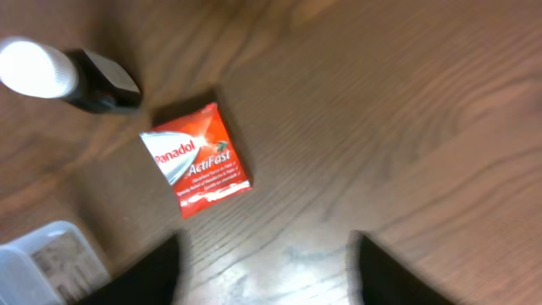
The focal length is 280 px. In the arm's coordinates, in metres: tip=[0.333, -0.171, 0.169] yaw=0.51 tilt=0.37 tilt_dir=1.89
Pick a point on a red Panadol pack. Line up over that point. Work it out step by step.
Red Panadol pack: pixel (189, 145)
Going straight down, the gripper lands at: (256, 174)
Offset right in the picture ≈ -0.059 m
Offset up in the picture ≈ 0.030 m
Picture right, in the arm's axes = (cos(yaw), sin(yaw)) = (cos(0.51), sin(0.51)) = (0.873, 0.488)
Picture up, in the arm's axes = (-sin(yaw), cos(yaw)) = (-0.488, 0.873)
Move = offset right × picture right + offset up × picture up = -0.059 × (0.873, 0.488) + 0.030 × (-0.488, 0.873) = (-0.066, -0.003) m
New position = tip + move = (0.333, -0.171) + (-0.066, -0.003) = (0.267, -0.174) m
Length of the move = √((-0.066)² + (-0.003)²) = 0.066 m
Lined up before the move (within 0.02 m)? 0.066 ≥ 0.02, so no
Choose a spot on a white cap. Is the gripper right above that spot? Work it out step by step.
White cap: pixel (38, 72)
Going straight down, the gripper lands at: (256, 174)
Offset right in the picture ≈ -0.125 m
Offset up in the picture ≈ 0.075 m
Picture right, in the arm's axes = (cos(yaw), sin(yaw)) = (cos(0.51), sin(0.51)) = (0.873, 0.488)
Picture up, in the arm's axes = (-sin(yaw), cos(yaw)) = (-0.488, 0.873)
Move = offset right × picture right + offset up × picture up = -0.125 × (0.873, 0.488) + 0.075 × (-0.488, 0.873) = (-0.146, 0.004) m
New position = tip + move = (0.333, -0.171) + (-0.146, 0.004) = (0.187, -0.167) m
Length of the move = √((-0.146)² + 0.004²) = 0.146 m
Lined up (within 0.02 m)? 0.146 ≥ 0.02, so no
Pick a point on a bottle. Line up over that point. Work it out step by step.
Bottle: pixel (74, 75)
Going straight down, the gripper lands at: (256, 174)
Offset right in the picture ≈ -0.116 m
Offset up in the picture ≈ 0.077 m
Picture right, in the arm's axes = (cos(yaw), sin(yaw)) = (cos(0.51), sin(0.51)) = (0.873, 0.488)
Picture up, in the arm's axes = (-sin(yaw), cos(yaw)) = (-0.488, 0.873)
Move = offset right × picture right + offset up × picture up = -0.116 × (0.873, 0.488) + 0.077 × (-0.488, 0.873) = (-0.139, 0.011) m
New position = tip + move = (0.333, -0.171) + (-0.139, 0.011) = (0.194, -0.160) m
Length of the move = √((-0.139)² + 0.011²) = 0.139 m
Lined up before the move (within 0.02 m)? 0.139 ≥ 0.02, so no
